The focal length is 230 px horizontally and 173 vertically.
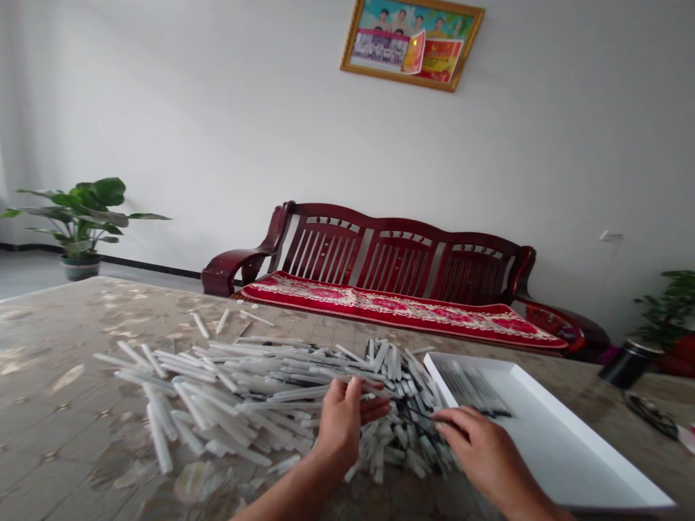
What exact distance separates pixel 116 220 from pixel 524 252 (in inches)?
96.89

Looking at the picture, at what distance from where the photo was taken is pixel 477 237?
1.513m

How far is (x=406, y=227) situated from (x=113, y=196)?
5.984 ft

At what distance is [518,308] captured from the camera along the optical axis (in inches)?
57.89

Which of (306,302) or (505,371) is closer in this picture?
(505,371)

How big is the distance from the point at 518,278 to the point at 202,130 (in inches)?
93.51

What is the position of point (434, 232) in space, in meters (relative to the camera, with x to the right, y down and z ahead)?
(0.586, -0.255, 1.516)

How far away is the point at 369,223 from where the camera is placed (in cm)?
147.0

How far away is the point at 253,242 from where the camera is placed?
151.8cm

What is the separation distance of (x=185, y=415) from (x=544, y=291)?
6.311ft

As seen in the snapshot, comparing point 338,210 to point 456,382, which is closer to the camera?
point 456,382

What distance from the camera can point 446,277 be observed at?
1.530 m

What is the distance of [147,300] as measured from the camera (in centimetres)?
64.7

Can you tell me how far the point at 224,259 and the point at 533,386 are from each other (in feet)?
3.776

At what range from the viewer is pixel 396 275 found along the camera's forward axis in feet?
4.943

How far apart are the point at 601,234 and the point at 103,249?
11.014 ft

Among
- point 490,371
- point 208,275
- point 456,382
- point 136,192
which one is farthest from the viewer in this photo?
point 136,192

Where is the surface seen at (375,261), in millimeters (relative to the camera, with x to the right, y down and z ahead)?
(183, 7, 1492)

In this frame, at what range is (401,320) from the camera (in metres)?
1.024

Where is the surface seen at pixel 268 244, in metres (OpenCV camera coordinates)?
(-0.509, -0.138, 1.492)

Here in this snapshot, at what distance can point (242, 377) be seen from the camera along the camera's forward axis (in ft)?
1.296

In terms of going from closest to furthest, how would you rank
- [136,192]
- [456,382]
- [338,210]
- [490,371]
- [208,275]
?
[456,382] < [490,371] < [208,275] < [338,210] < [136,192]

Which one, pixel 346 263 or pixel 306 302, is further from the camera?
pixel 346 263
